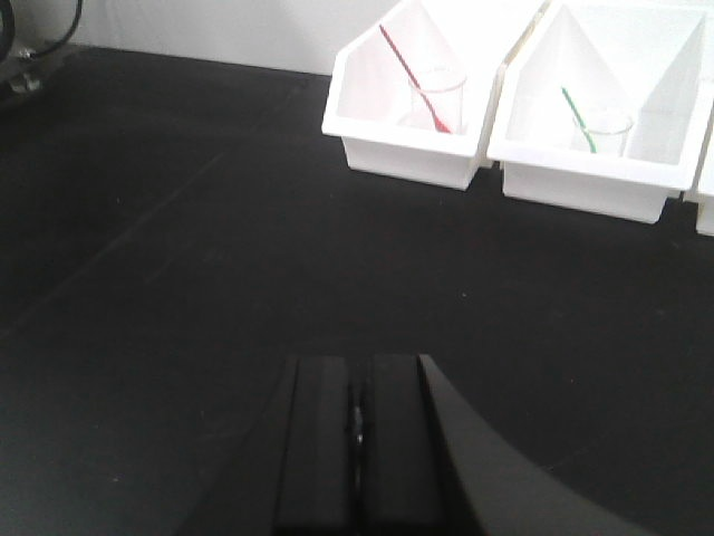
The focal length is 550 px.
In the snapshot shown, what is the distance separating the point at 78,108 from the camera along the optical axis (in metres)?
0.747

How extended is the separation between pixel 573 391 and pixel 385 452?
0.303m

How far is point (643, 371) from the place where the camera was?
36.0cm

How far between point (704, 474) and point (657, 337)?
0.098 metres

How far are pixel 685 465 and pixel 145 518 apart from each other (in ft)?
1.005

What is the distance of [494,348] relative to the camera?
1.258 feet

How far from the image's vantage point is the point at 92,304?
452 mm

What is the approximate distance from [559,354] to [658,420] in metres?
0.069

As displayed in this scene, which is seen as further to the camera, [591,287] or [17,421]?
[591,287]

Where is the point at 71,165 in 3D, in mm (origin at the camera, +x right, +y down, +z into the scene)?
(-327, -98, 631)

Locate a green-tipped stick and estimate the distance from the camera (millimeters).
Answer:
(573, 107), 466 millimeters

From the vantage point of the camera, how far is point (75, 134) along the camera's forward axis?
690 mm

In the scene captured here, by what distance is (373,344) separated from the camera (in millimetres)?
395

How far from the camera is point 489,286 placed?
429 mm

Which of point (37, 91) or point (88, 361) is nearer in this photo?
point (88, 361)

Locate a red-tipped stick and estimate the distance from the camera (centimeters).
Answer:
[413,78], 55.0 centimeters

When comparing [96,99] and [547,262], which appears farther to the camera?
[96,99]

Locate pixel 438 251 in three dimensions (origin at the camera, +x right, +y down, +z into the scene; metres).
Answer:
(0.069, 0.001, 0.464)

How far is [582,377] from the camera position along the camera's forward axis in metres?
0.360
